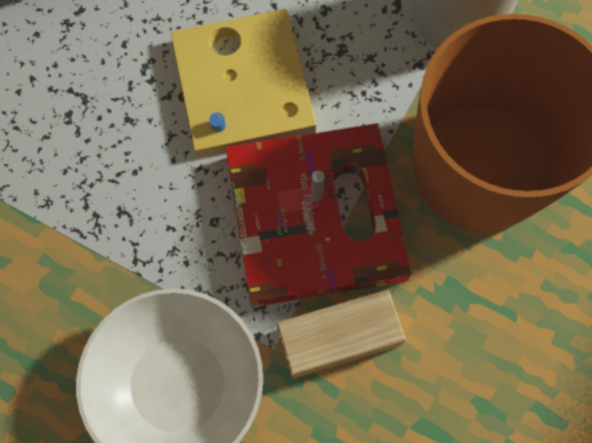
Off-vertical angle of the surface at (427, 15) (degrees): 0°
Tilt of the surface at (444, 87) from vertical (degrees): 6°
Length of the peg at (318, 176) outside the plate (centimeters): 4.1 centimetres
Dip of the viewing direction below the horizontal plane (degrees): 72°
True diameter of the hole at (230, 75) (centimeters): 1.1 centimetres
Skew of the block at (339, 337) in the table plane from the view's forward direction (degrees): 75°
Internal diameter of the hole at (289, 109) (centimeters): 1.3 centimetres
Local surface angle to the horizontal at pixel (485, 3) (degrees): 90°
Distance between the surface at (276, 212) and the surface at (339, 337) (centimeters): 10.8 centimetres
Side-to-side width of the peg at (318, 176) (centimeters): 0.9 centimetres
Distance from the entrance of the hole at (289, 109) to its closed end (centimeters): 0.6 centimetres
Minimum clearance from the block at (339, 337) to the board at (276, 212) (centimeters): 1.0 centimetres
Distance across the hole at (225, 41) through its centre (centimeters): 2.6 centimetres
